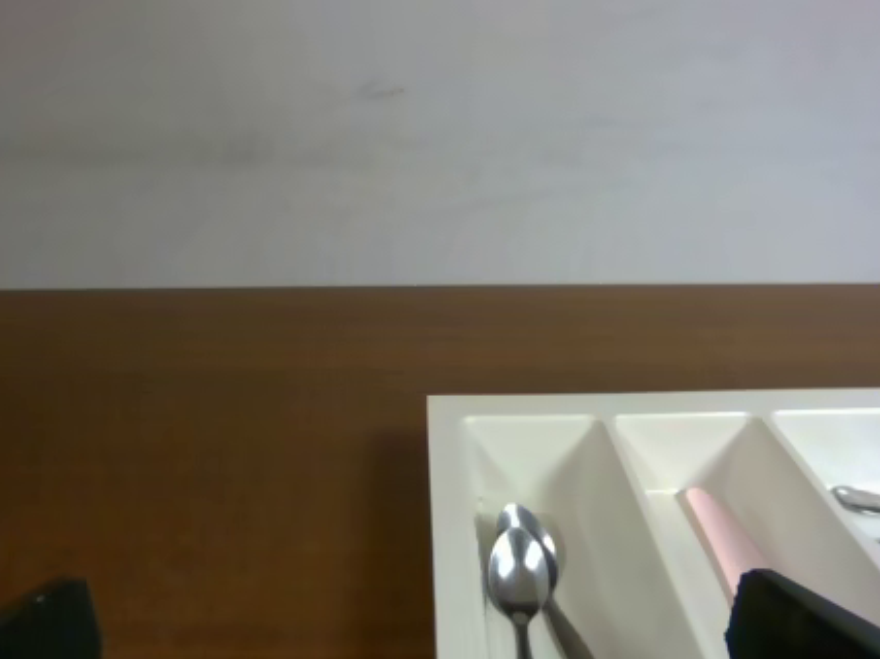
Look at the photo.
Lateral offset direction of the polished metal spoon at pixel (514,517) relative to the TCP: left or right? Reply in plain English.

Confirmed: right.

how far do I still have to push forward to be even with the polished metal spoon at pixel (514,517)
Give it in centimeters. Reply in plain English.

About 17.9cm along the axis.

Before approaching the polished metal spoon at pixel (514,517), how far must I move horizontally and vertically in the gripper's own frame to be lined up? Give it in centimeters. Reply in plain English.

The gripper should go 4.5cm to the right and 12.5cm down.

